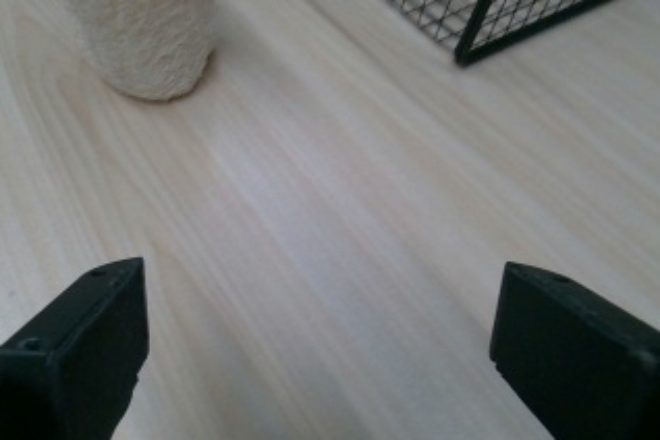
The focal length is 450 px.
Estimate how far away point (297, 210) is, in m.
0.180
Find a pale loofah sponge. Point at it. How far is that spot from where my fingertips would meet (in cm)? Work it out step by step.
Where the fingertips would meet: at (311, 275), depth ≈ 11.2 cm
Pale loofah sponge: at (146, 36), depth ≈ 17.5 cm
Ahead = object depth - fingertip depth = 17.5 - 11.2 = 6.3 cm
Right of the fingertips ≈ -5.9 cm
Down from the fingertips ≈ -8.9 cm
Distance = √(ahead² + right² + down²) = √(6.3² + (-5.9)² + (-8.9)²) = 12.4 cm
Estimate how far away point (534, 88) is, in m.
0.220
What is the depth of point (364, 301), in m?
0.163
